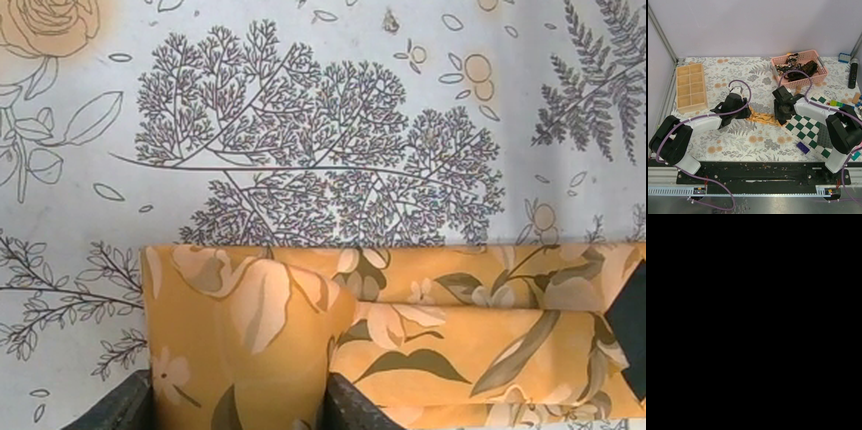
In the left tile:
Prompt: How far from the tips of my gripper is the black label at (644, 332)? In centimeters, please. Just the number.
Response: 18.8

